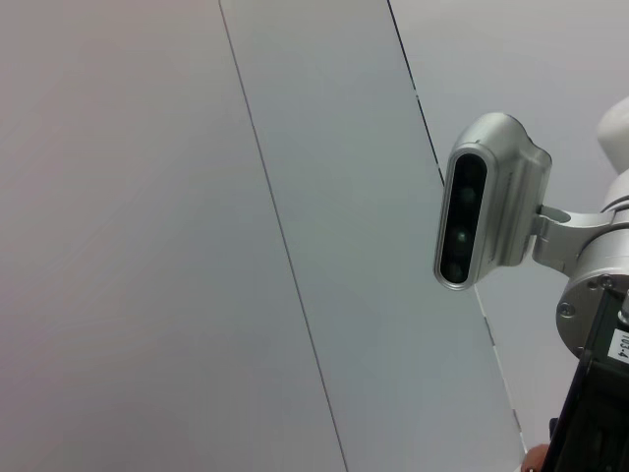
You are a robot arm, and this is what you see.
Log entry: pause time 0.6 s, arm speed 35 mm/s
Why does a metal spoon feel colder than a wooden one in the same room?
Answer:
Metal conducts heat away from your hand faster than wood does.
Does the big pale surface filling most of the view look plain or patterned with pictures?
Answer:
Plain, with thin seams
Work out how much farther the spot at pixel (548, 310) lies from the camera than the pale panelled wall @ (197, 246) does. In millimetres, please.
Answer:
The spot at pixel (548, 310) is farther by 280 millimetres.
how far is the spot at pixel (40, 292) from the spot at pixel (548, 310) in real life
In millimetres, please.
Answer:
roughly 675 millimetres
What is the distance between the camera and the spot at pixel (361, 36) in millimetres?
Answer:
It's about 853 millimetres away.
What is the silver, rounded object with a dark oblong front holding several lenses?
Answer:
It looks like a depth camera.
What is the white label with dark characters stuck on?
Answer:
A black part
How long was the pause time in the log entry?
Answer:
The pause time was 0.6 s.
